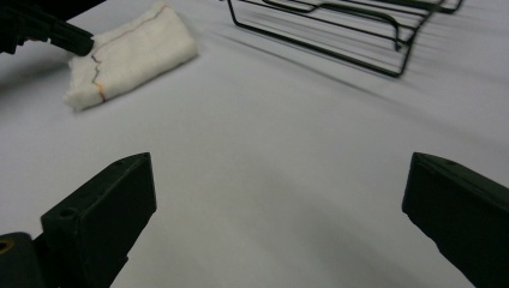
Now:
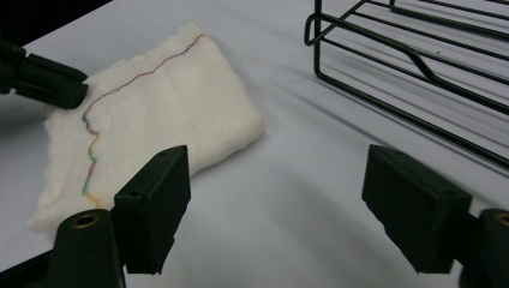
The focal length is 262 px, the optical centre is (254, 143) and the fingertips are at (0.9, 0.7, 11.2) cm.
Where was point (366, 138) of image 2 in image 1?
[267, 54]
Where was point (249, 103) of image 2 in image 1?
[189, 37]
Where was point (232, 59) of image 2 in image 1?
[186, 21]
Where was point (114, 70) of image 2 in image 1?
[111, 32]
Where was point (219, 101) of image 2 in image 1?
[171, 37]
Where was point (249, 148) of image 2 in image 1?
[189, 61]
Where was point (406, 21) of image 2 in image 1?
out of view
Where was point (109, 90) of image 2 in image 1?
[107, 41]
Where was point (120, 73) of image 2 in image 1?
[115, 33]
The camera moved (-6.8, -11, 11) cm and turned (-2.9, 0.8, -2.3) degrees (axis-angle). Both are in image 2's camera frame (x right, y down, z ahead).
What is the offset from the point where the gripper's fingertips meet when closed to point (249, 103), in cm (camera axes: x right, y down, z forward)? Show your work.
Match in image 1: (189, 37)
Lens distortion: small
Without the rotation = (189, 37) rotated by (2.9, -0.8, 2.3) degrees = (188, 18)
Shift in y = 18 - 103 = -85 px
Pixels from centre = 18 - 143 = -125 px
Depth = (focal length × move down - pixels from centre × move ahead) / shift = (262 × (-11) - (-125) × 11) / (-85) = (-2882 - (-1375)) / (-85) = -1507 / (-85) = 17.7 cm
Right of the camera = (x - centre x) × depth / focal length = (249 - 254) × 17.7 / 262 = -0.3 cm
Down from the camera = (y - centre y) × depth / focal length = (103 - 143) × 17.7 / 262 = -2.7 cm
Offset = (right, down, depth) - fingertips = (-0.3, -2.7, 17.7) - (0.9, 0.7, 11.2) = (-1.2, -3.4, 6.5) cm
Is that point where the fingertips would close? no
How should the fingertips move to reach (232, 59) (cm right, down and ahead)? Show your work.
Match in image 1: (186, 21)
Lens distortion: small
Without the rotation = (186, 21) rotated by (2.9, -0.8, 2.3) degrees = (186, 1)
Shift in y = 1 - 59 = -58 px
Pixels from centre = 1 - 143 = -142 px
Depth = (focal length × move down - pixels from centre × move ahead) / shift = (262 × (-11) - (-142) × 11) / (-58) = (-2882 - (-1562)) / (-58) = -1320 / (-58) = 22.8 cm
Right of the camera = (x - centre x) × depth / focal length = (232 - 254) × 22.8 / 262 = -1.9 cm
Down from the camera = (y - centre y) × depth / focal length = (59 - 143) × 22.8 / 262 = -7.3 cm
Offset = (right, down, depth) - fingertips = (-1.9, -7.3, 22.8) - (0.9, 0.7, 11.2) = (-2.8, -8.0, 11.6) cm
Is that point where the fingertips would close? no
